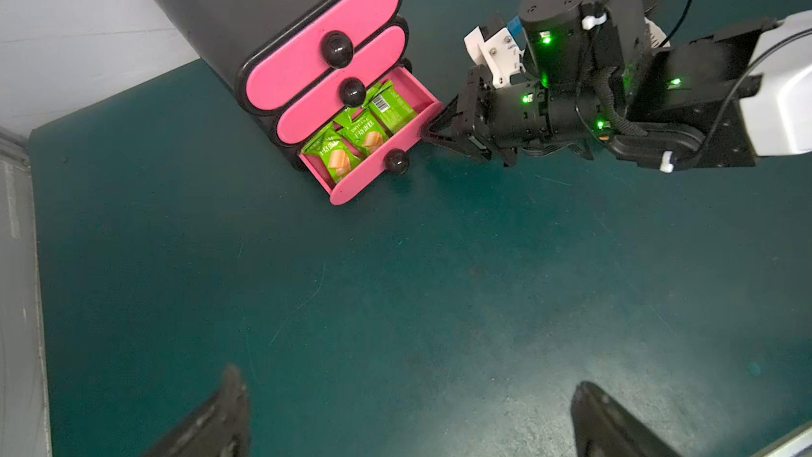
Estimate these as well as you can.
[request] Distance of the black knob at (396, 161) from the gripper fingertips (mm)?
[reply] Estimated at 318 mm.
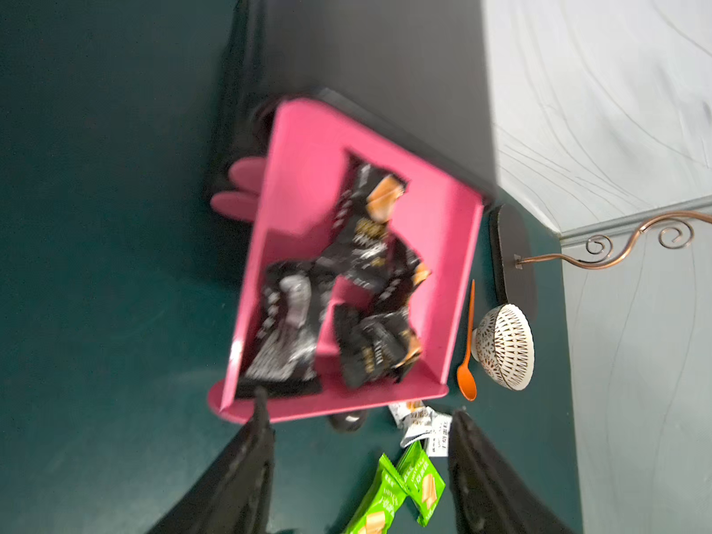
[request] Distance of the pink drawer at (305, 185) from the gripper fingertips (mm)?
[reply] Estimated at 137 mm.
